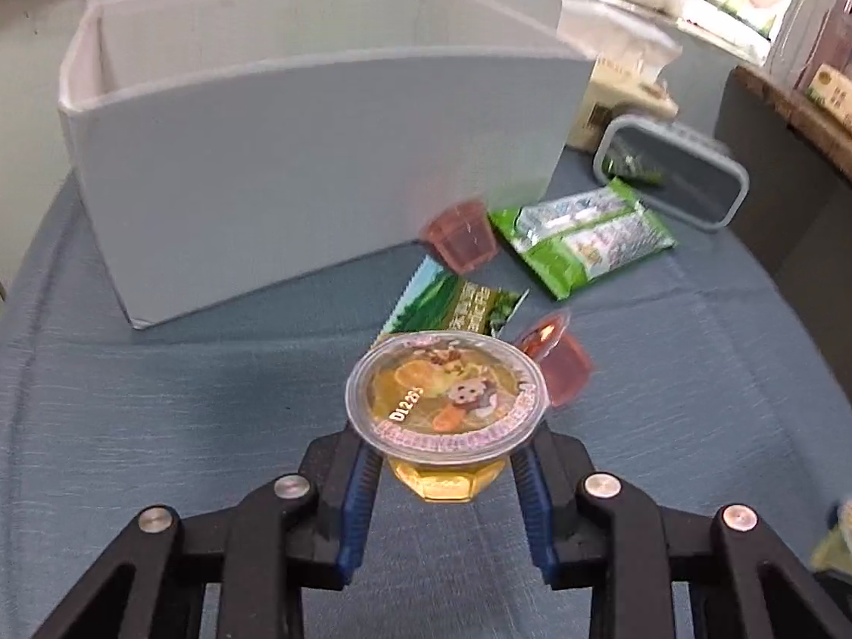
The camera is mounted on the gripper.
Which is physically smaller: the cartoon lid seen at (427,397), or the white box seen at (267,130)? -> the cartoon lid
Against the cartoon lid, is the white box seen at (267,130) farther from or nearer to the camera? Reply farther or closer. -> farther
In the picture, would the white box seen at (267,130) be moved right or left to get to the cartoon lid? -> right
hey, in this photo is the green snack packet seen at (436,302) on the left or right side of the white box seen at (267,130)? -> right
